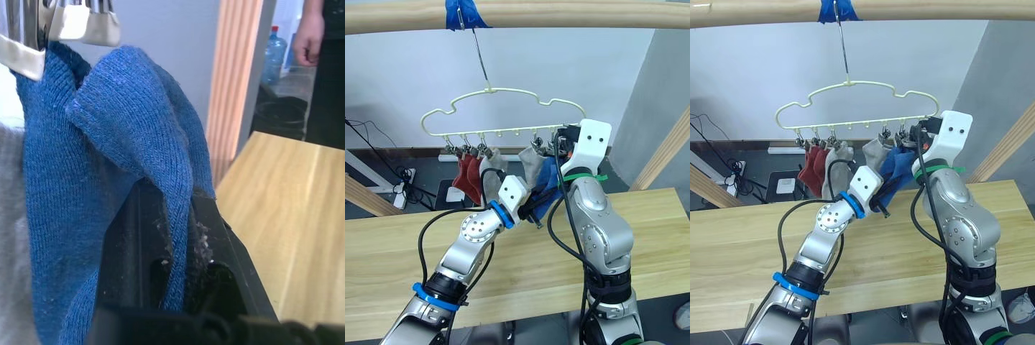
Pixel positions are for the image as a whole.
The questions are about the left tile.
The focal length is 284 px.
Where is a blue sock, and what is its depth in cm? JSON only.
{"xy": [55, 187], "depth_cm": 9.1}
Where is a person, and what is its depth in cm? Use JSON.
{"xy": [321, 43], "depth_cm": 73.9}
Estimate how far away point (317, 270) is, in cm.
24.7
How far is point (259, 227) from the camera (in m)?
0.30
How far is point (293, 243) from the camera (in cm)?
27.5
